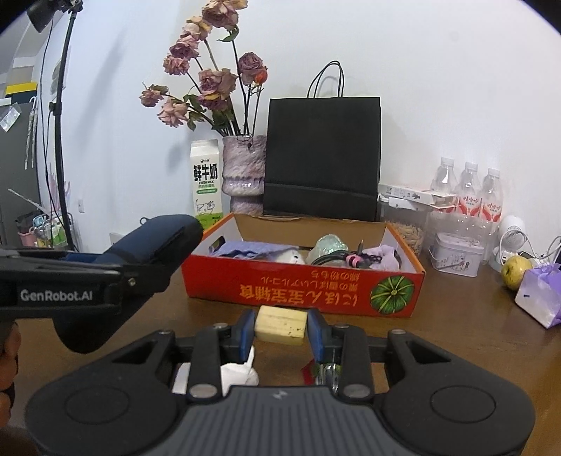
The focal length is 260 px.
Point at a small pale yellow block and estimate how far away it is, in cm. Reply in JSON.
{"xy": [281, 323], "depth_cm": 12.4}
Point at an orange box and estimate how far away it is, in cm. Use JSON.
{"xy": [304, 287], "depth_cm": 32.6}
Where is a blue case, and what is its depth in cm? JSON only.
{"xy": [139, 251], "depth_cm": 15.8}
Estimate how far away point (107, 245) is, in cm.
122.4
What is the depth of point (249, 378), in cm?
22.3
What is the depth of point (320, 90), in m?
0.554
